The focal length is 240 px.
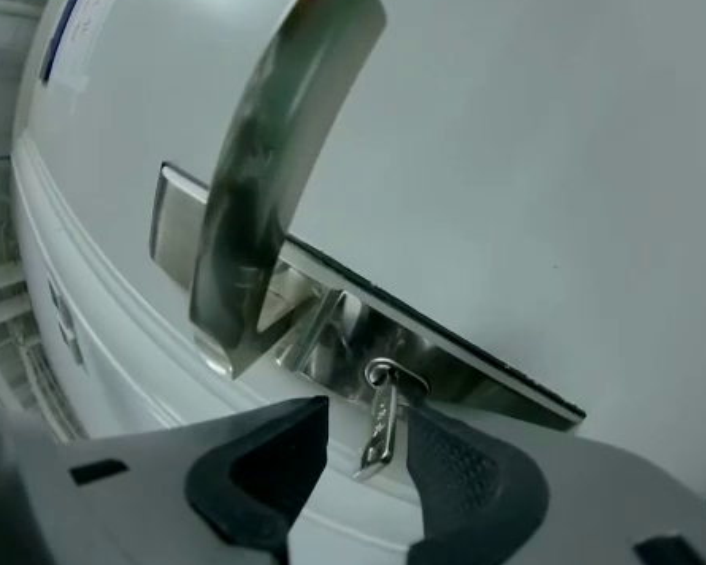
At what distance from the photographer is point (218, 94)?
0.383 ft

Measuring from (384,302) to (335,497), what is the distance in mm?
200

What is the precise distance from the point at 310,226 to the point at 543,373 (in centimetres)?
15.4

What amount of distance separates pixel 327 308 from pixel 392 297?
34 mm

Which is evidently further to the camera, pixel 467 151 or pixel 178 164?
pixel 178 164

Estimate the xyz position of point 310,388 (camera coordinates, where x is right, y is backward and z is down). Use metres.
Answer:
(-0.031, -0.160, 0.074)

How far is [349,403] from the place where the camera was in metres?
0.15

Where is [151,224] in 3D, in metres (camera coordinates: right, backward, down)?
(-0.157, -0.156, -0.044)

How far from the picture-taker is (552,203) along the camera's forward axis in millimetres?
88

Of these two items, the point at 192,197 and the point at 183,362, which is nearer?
the point at 192,197

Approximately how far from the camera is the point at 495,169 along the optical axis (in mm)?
92

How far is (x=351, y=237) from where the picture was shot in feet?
0.39

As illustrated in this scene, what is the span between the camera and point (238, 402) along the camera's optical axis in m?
0.18

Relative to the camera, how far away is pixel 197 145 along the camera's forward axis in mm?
130

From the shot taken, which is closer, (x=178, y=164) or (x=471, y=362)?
(x=471, y=362)

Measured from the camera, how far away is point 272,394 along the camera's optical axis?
6.84 inches

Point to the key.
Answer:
(379, 430)

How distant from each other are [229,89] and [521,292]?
7.88 inches
